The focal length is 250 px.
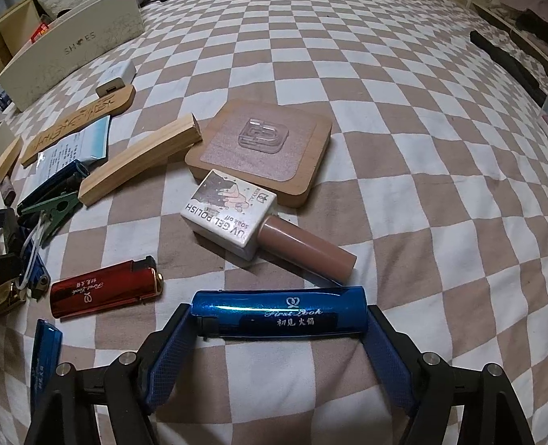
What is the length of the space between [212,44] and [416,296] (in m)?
0.318

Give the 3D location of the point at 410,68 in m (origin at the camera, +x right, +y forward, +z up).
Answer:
(0.155, 0.214, 0.183)

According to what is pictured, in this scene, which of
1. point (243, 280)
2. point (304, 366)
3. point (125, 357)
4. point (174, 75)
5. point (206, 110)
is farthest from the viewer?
point (174, 75)

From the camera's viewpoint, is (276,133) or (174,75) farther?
(174,75)

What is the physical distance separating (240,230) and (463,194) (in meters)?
0.150

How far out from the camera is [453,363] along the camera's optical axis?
0.283ft

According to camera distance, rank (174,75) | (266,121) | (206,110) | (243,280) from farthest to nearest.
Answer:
(174,75)
(206,110)
(266,121)
(243,280)

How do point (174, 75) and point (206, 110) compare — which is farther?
point (174, 75)

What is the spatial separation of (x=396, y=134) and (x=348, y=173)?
2.38 inches

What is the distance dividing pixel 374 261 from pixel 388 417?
0.079 metres

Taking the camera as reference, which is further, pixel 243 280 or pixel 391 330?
pixel 243 280

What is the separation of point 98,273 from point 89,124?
0.163 meters

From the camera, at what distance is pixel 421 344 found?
0.094 m

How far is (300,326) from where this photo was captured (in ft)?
0.319

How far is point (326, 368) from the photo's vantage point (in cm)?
9.3

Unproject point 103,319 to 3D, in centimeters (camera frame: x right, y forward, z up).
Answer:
(-9.5, 10.5, -5.1)

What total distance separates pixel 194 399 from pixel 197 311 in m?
0.043

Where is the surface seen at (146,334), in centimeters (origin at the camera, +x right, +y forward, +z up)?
(-6.4, 10.3, -5.4)

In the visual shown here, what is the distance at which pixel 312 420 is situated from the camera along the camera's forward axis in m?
0.081

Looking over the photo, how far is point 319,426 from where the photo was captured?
0.079 m

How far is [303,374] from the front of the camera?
0.303ft

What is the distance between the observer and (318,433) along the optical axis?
0.253 feet

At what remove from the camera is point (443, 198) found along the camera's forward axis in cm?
13.2
